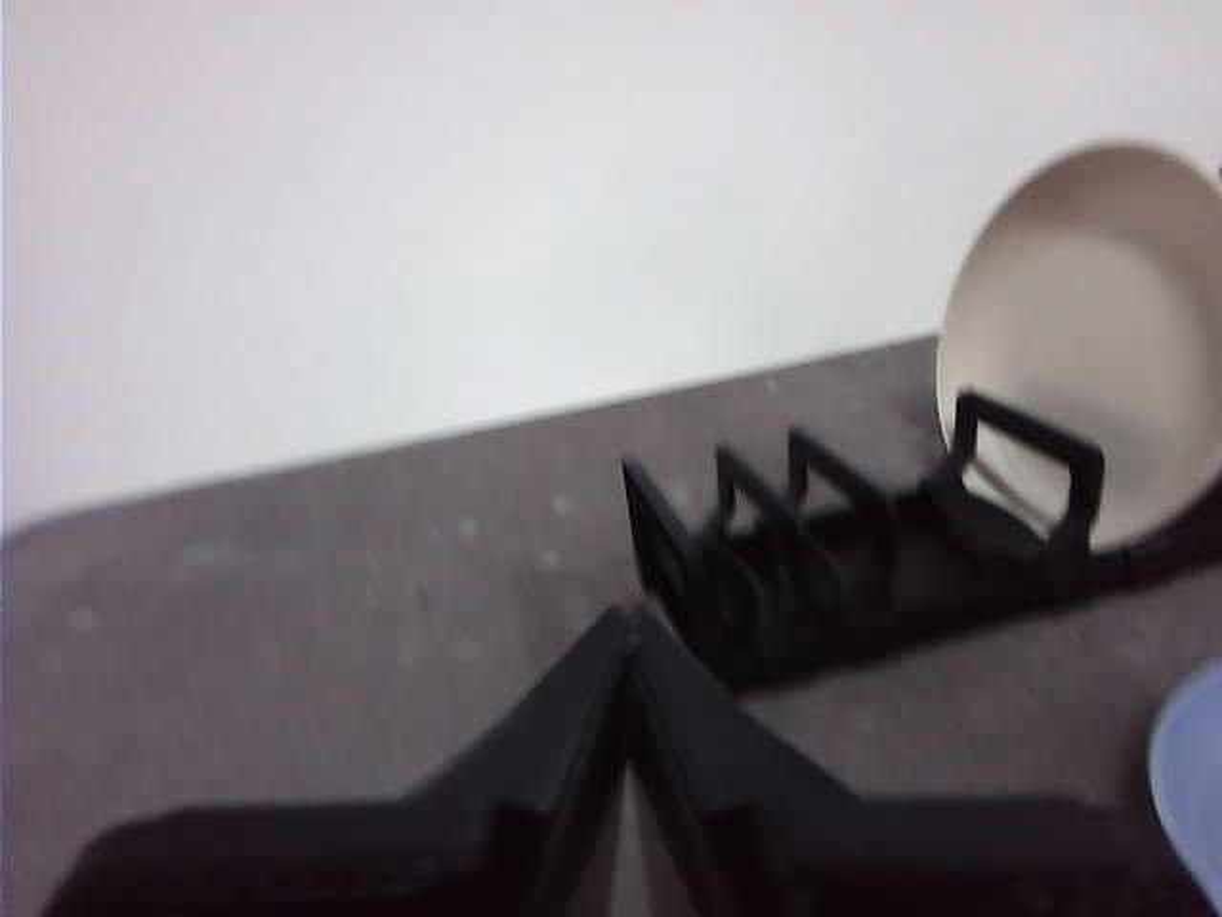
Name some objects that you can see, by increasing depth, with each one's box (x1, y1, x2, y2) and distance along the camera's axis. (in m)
- black dish rack: [624, 392, 1222, 688], 0.426 m
- white plate: [938, 145, 1222, 548], 0.444 m

